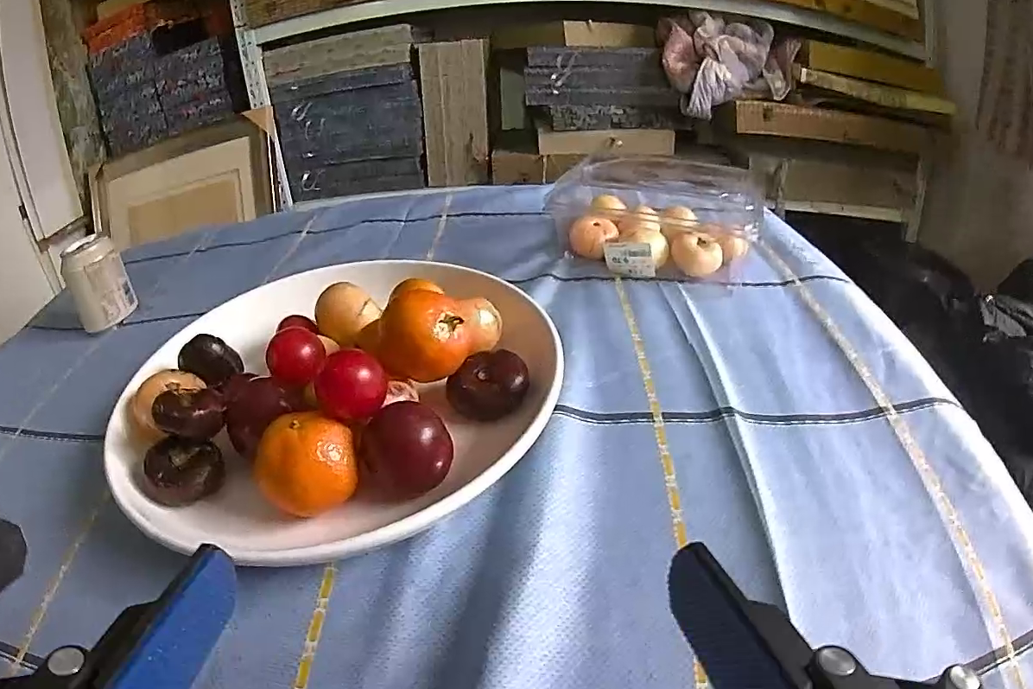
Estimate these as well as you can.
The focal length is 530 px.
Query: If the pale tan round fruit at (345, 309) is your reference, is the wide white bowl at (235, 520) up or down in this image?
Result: down
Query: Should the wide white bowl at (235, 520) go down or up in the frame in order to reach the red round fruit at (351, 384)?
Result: up
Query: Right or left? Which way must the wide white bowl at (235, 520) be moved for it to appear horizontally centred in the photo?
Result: right
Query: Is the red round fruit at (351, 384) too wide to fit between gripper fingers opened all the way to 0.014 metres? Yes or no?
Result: Yes.
